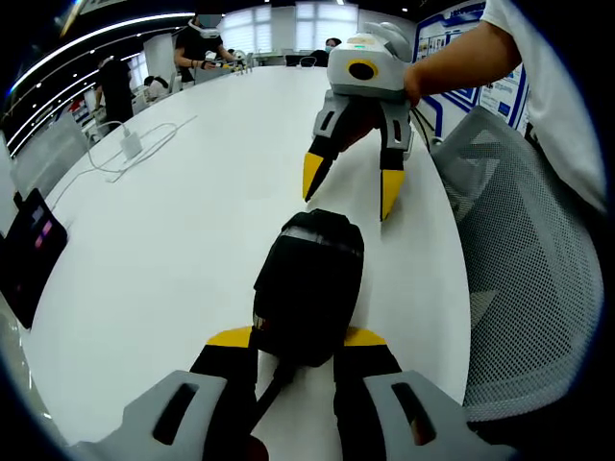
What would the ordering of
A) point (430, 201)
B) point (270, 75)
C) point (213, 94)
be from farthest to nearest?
point (270, 75) > point (213, 94) > point (430, 201)

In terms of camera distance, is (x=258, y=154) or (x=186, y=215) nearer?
(x=186, y=215)

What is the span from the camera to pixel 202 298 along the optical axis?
15.6cm

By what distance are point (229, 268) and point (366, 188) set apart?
7.44 inches

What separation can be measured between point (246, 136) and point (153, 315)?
32.4cm

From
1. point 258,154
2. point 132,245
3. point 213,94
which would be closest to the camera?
point 132,245

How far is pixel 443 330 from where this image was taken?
0.138 metres

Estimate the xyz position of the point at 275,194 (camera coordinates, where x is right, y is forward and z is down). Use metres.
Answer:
(-0.031, 0.236, -0.045)

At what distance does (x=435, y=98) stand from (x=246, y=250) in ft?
11.076

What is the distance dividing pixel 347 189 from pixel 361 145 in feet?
0.450

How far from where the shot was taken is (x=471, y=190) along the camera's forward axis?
0.247 metres

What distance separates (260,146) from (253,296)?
0.249 m

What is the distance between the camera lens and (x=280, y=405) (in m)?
0.104

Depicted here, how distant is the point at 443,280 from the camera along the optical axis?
0.169 meters

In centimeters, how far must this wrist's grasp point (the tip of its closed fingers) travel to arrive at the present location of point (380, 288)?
8.4

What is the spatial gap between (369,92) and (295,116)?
0.292 m

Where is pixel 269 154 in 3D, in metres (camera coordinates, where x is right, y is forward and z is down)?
(-0.050, 0.295, -0.121)

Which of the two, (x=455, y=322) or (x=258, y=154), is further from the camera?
(x=258, y=154)

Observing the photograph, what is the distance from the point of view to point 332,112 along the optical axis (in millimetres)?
189

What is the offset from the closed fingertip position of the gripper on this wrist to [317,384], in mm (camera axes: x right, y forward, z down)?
(8, 0, 50)

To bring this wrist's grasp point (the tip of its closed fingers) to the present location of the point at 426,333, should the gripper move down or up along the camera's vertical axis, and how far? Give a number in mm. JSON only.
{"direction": "down", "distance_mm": 31}

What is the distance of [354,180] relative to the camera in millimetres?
259

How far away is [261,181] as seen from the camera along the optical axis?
9.89 inches

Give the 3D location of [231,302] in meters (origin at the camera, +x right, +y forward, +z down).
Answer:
(-0.059, 0.156, 0.058)

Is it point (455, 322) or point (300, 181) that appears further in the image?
point (300, 181)

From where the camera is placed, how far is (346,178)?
261 millimetres

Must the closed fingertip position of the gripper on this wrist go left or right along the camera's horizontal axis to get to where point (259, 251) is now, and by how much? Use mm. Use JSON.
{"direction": "left", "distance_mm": 43}
